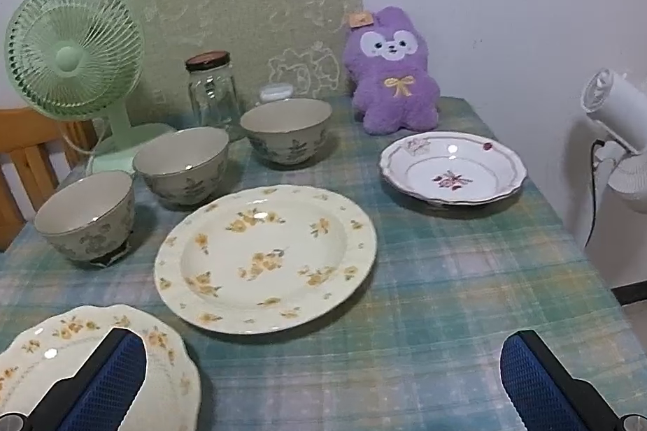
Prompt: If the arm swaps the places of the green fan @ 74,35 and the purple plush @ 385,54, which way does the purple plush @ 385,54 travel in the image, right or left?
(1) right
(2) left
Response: 2

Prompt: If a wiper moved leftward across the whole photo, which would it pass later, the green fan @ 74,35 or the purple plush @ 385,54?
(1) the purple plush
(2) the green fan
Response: 2

